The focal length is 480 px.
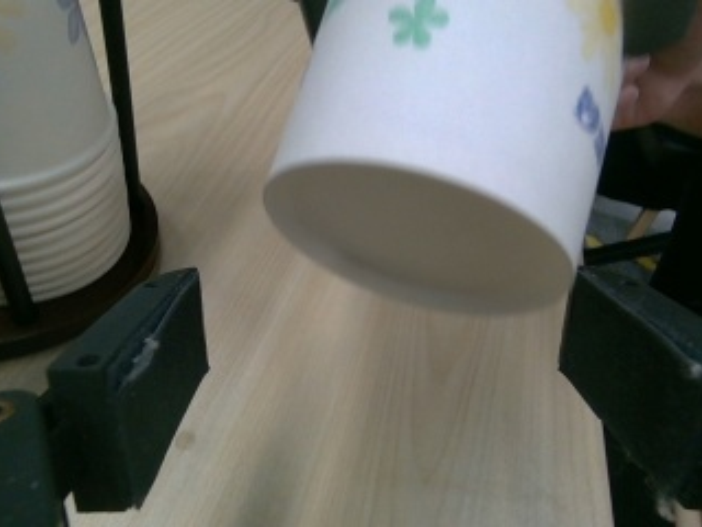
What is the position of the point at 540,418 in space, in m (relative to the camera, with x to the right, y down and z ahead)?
(0.078, 0.064, 0.197)

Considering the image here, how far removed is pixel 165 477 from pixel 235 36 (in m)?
0.324

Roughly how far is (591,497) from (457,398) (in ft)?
0.192

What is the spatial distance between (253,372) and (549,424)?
122 millimetres

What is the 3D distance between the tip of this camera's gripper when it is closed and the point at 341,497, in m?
0.081

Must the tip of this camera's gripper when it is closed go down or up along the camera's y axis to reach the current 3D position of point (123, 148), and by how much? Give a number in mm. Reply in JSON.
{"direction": "up", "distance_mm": 51}

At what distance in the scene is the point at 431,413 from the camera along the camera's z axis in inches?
7.27

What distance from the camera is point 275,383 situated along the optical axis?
17.6 centimetres

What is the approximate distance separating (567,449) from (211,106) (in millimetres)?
261

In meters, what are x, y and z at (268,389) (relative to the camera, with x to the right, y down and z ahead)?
(-0.030, 0.046, 0.174)

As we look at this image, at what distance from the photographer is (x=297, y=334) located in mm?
193

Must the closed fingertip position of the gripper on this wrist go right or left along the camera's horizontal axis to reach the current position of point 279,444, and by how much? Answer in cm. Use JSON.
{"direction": "left", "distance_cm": 3.1}

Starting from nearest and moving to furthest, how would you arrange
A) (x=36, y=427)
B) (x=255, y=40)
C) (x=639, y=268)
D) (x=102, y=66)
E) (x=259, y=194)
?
1. (x=36, y=427)
2. (x=259, y=194)
3. (x=102, y=66)
4. (x=255, y=40)
5. (x=639, y=268)

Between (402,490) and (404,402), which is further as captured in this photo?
(404,402)

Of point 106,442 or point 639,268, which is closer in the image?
point 106,442

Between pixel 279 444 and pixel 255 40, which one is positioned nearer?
pixel 279 444

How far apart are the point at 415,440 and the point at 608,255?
1376 mm

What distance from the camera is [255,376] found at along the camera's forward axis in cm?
17.6

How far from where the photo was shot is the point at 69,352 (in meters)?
0.066

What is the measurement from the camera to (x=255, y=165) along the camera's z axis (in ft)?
0.855

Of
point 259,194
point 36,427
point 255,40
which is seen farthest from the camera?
point 255,40

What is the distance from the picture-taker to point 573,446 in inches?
7.54

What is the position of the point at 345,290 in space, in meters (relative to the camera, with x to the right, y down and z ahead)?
(-0.003, 0.012, 0.216)

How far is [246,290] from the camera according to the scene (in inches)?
7.93

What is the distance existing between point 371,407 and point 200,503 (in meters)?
0.068

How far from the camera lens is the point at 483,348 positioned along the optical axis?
0.705 ft

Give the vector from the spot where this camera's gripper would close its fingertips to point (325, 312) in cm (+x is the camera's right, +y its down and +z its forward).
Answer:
(-1.8, 1.4, 9.1)
